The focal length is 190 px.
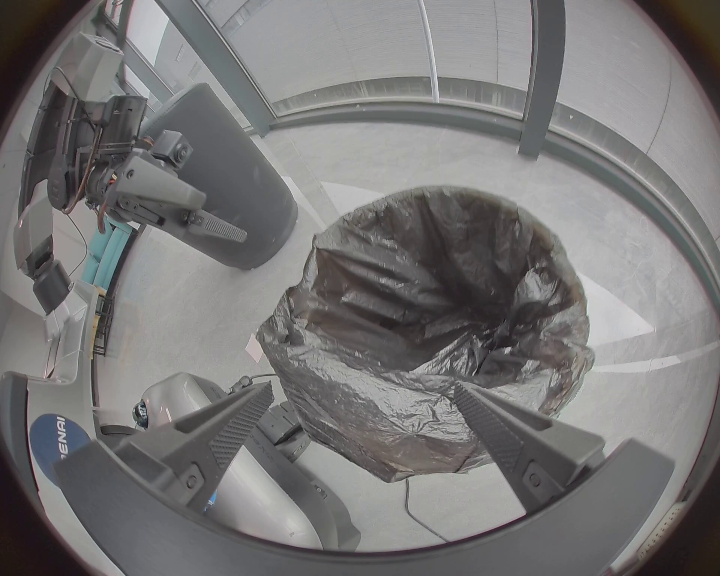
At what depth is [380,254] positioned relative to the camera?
7.39 inches

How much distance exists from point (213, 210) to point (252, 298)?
0.857 ft

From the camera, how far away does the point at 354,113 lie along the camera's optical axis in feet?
2.266

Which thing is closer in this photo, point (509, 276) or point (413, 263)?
point (509, 276)

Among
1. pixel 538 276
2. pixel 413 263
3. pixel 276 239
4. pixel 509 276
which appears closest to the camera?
pixel 538 276

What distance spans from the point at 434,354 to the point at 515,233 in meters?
0.171

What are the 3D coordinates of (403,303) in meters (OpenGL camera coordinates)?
(0.050, -0.017, -0.220)

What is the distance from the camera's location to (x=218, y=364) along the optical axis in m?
0.471

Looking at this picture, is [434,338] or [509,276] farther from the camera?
[434,338]

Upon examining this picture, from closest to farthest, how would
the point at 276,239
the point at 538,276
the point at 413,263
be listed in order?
the point at 538,276, the point at 413,263, the point at 276,239

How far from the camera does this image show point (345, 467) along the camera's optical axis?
289mm

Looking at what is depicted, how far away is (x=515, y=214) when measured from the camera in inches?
5.16

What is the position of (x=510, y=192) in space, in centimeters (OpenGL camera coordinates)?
(38.1, 24.3, -38.1)

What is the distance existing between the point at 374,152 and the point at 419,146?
0.500ft

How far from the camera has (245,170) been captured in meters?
0.349

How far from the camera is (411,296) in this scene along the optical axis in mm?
213

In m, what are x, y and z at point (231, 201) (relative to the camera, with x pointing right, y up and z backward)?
(-0.279, 0.189, -0.350)

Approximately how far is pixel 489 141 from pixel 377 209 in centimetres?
63.2

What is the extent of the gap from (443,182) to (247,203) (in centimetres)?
49.3

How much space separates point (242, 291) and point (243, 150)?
0.385 metres

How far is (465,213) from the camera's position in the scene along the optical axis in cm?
16.5

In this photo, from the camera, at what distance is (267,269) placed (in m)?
0.528

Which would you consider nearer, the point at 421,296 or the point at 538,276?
the point at 538,276
